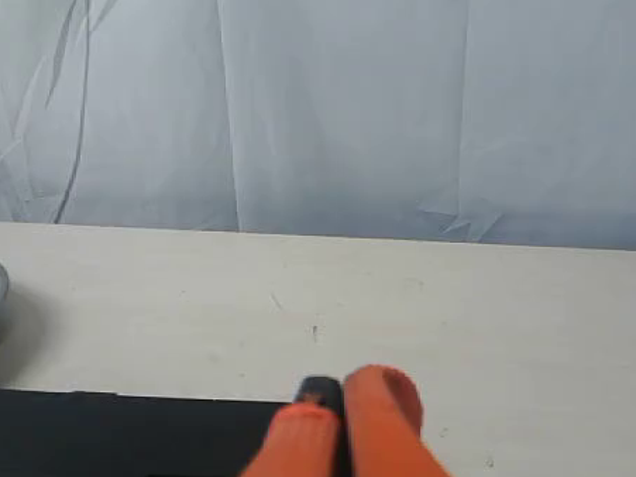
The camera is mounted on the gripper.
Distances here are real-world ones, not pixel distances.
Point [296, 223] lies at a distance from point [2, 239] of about 302 mm.
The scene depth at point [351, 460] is 92 mm.
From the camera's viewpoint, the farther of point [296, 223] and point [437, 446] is point [296, 223].
